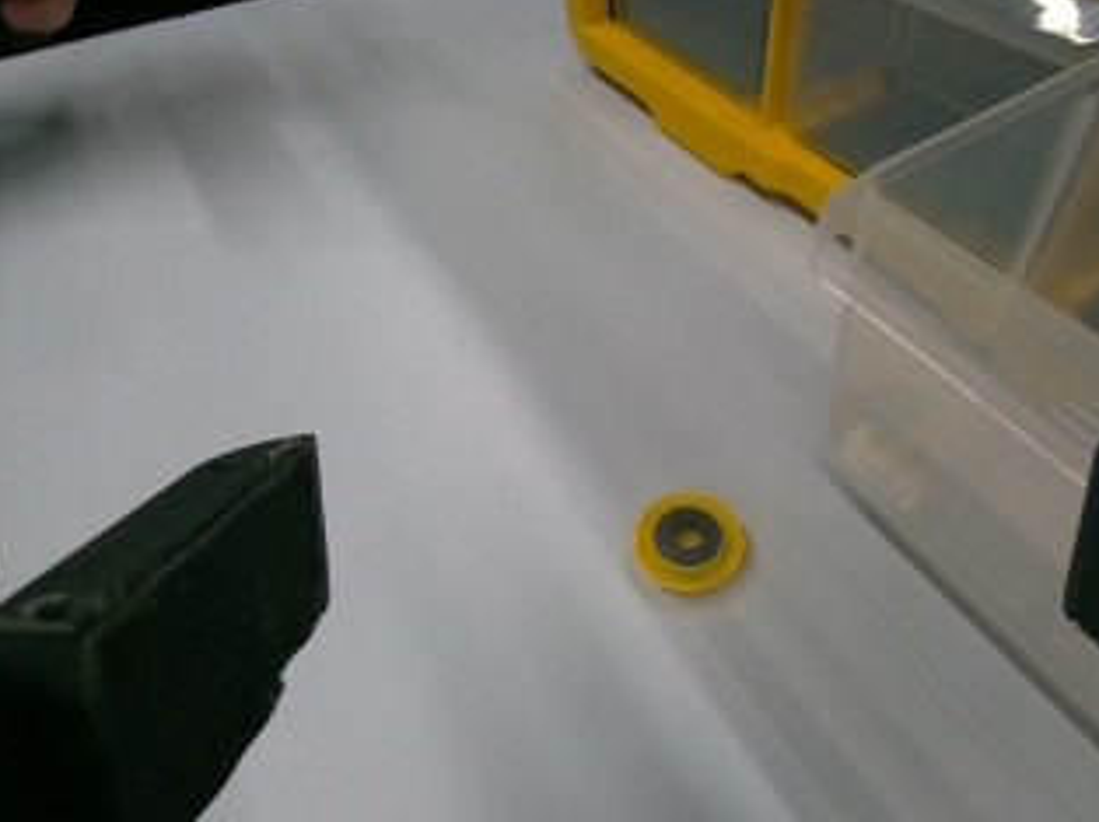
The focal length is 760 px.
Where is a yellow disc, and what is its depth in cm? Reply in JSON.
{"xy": [687, 529], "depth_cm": 20.5}
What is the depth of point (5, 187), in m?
0.338
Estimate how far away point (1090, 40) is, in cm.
17.4
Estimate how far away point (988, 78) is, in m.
0.209
